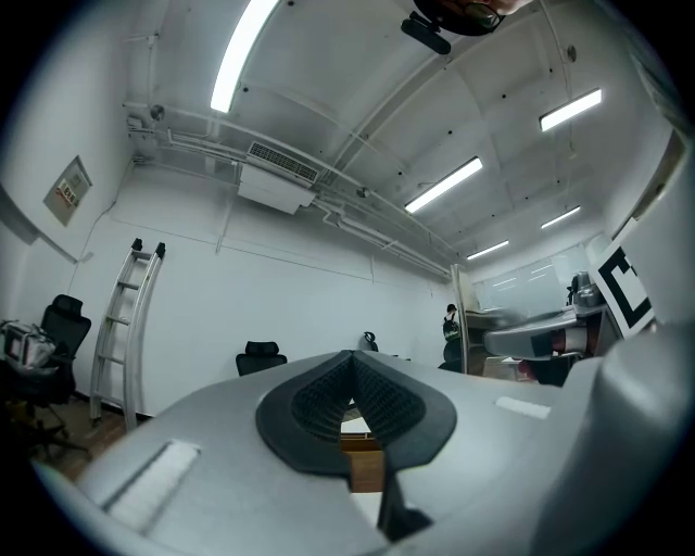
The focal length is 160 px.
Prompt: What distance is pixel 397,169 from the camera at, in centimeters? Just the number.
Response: 1122.4

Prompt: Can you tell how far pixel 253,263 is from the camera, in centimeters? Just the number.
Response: 875.5

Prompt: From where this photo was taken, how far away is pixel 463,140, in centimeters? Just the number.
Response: 846.7

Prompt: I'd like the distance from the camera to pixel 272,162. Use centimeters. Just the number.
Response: 706.3

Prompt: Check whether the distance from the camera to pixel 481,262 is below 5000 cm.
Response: yes

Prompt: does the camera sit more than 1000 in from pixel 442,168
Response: no

